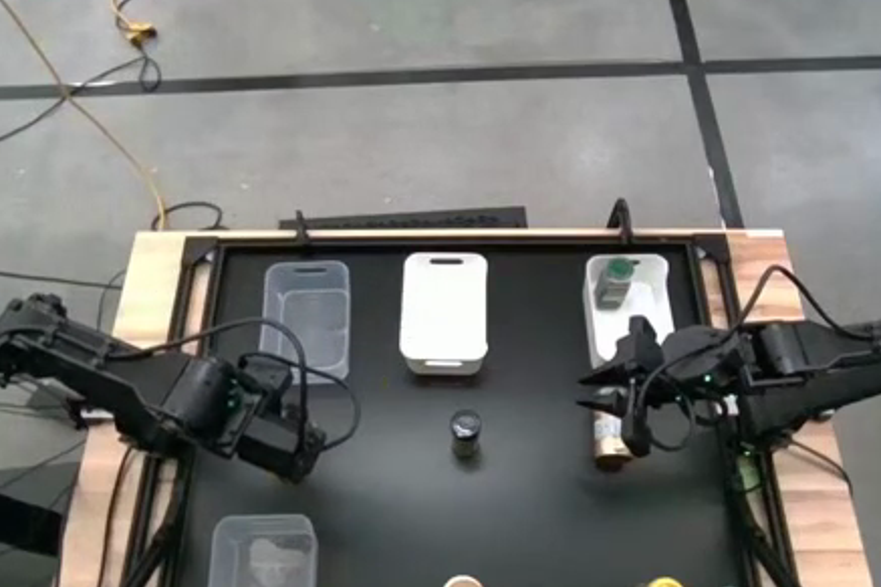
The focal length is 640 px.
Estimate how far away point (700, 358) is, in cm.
67.6
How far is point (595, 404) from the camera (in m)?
0.821
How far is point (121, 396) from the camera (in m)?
0.842
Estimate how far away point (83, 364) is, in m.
0.611
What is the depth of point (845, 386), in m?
0.841
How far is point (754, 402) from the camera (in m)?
0.911
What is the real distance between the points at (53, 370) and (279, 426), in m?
0.295
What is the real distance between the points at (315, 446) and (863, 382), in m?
0.699
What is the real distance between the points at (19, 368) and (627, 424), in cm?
66.7
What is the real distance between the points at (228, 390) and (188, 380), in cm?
3.9
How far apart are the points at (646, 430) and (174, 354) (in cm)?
52.8
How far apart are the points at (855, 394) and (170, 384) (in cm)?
82.1
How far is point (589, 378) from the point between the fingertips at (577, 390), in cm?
2.3
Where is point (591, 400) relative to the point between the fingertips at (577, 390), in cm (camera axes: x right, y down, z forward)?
1.2, 1.0, -3.3
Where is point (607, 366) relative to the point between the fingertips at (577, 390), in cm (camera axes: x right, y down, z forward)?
3.5, -3.4, -2.2
